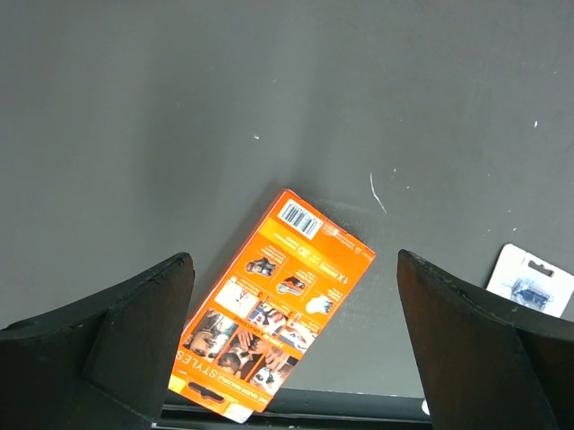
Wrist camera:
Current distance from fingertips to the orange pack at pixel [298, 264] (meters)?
0.145 meters

